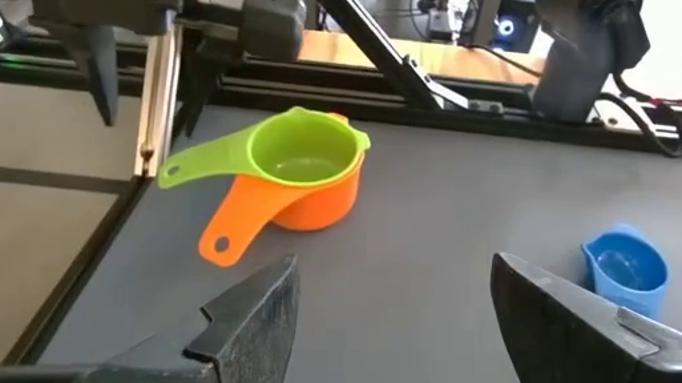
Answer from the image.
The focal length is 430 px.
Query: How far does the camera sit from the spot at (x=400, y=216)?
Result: roughly 13.3 inches
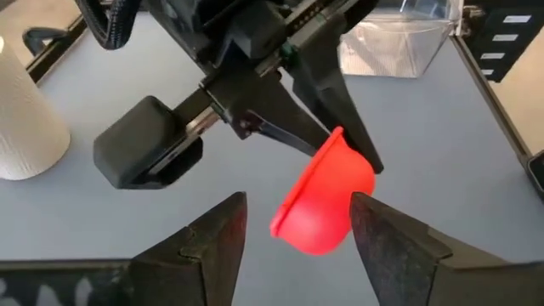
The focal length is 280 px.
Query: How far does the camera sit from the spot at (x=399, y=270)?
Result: roughly 2.8 inches
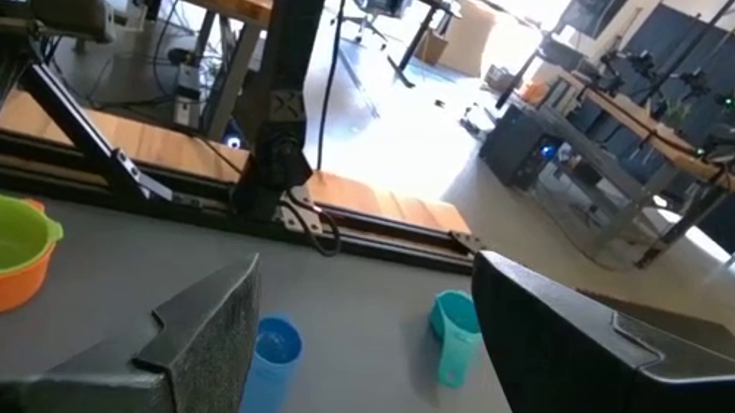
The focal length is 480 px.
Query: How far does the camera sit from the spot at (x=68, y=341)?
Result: roughly 14.0 inches
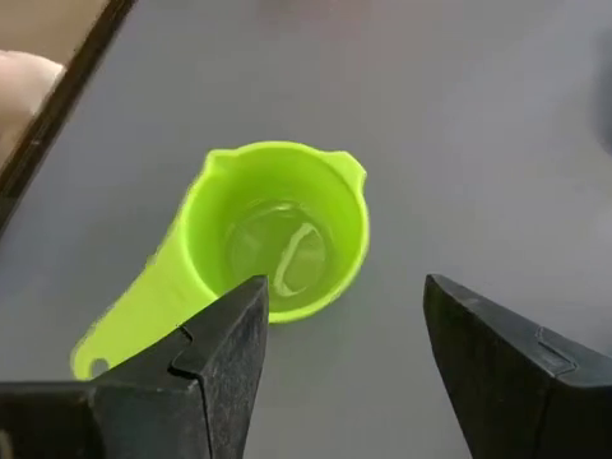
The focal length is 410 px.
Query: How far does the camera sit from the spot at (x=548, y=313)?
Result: roughly 8.3 inches
